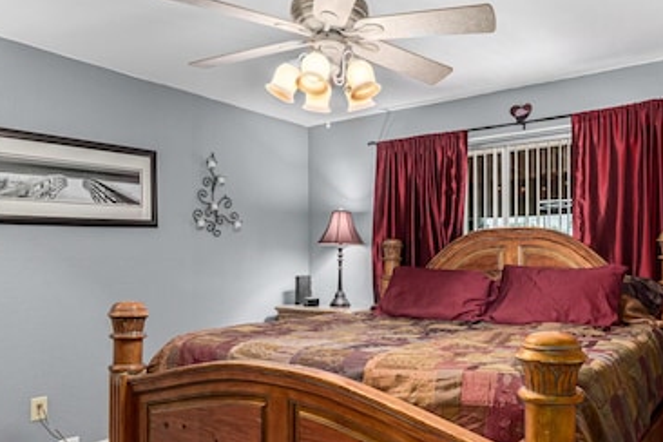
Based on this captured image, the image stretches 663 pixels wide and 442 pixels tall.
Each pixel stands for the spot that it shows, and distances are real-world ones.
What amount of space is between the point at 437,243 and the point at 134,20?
241 centimetres

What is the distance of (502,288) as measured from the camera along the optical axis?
3.21m

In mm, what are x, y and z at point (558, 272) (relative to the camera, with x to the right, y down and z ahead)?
(1306, 297, 3054)

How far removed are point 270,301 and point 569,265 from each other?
240 cm

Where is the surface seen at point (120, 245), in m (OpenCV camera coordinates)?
(-1.33, 0.17, 3.66)

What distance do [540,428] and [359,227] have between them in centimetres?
340

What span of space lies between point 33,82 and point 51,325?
1375 millimetres

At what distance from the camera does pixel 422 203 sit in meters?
4.20

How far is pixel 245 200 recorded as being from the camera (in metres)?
4.45

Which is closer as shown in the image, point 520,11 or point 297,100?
point 520,11

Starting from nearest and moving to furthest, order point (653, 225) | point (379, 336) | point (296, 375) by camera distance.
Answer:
point (296, 375) < point (379, 336) < point (653, 225)

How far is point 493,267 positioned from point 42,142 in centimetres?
284

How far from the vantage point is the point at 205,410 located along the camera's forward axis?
216 centimetres

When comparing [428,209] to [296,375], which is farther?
[428,209]

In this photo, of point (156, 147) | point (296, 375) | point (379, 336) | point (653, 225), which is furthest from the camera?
point (156, 147)

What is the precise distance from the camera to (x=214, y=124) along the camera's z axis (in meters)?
4.28

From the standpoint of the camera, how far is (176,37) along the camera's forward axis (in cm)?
312

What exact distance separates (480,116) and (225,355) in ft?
8.85

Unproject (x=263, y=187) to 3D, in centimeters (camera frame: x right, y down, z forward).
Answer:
(-54, -26, 461)

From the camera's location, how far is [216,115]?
430cm

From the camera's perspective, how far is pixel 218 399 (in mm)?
2118

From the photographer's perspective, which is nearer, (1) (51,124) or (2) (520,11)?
(2) (520,11)

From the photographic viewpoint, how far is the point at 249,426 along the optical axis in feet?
6.56
